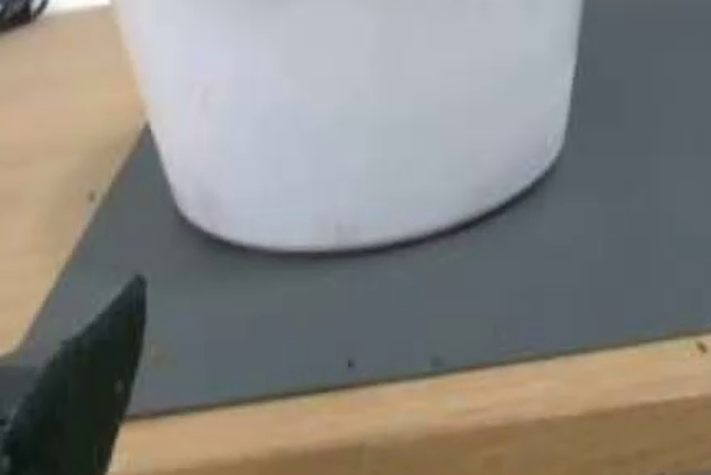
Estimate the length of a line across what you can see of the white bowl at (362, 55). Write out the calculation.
Actual size ≈ 17.6 cm
Edges: (147, 105), (581, 6)
Size in the image = √((581 - 147)² + (105 - 6)²) = 445 px
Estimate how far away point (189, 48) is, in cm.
28.6
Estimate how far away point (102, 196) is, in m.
0.398
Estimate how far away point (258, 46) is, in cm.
27.3
